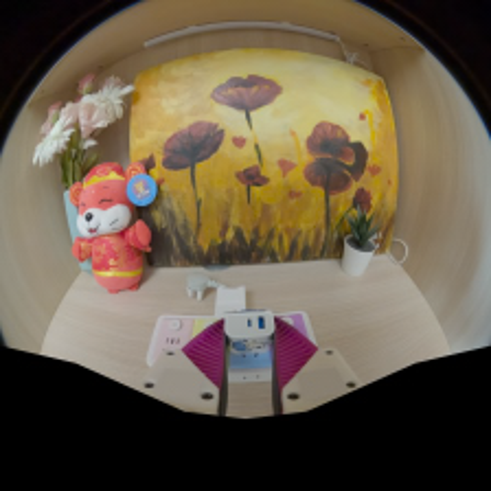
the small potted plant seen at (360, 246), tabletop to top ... 12.3 cm
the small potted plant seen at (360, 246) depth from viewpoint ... 28.8 cm
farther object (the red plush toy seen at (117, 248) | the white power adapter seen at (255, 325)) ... the red plush toy
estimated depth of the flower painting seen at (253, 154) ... 26.6 cm
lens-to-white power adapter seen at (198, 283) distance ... 26.0 cm
